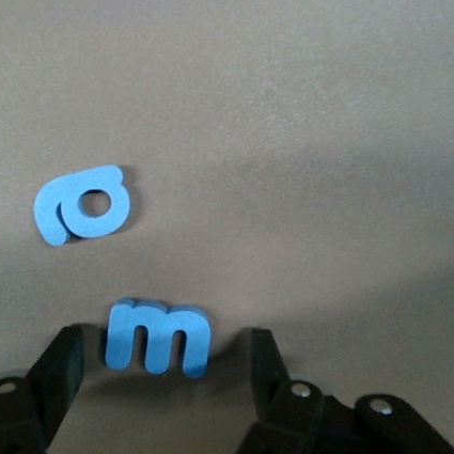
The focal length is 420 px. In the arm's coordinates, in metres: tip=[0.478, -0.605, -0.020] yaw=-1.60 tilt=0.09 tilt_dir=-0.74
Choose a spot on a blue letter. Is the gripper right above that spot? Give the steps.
Blue letter: at (127, 315)
Where the gripper would land: (167, 358)
Gap right in the picture ≈ -0.014 m
Gap up in the picture ≈ 0.024 m
Picture right, in the arm's axes = (cos(yaw), sin(yaw)) = (cos(-1.60), sin(-1.60)) = (-0.029, -1.000)
Picture up, in the arm's axes = (-sin(yaw), cos(yaw)) = (1.000, -0.029)
Move = gap right × picture right + gap up × picture up = -0.014 × (-0.029, -1.000) + 0.024 × (1.000, -0.029) = (0.024, 0.013) m
New position = tip + move = (0.478, -0.605) + (0.024, 0.013) = (0.502, -0.592) m
Length of the move = √(0.024² + 0.013²) = 0.027 m
Lined up (within 0.02 m)? 0.027 ≥ 0.02, so no
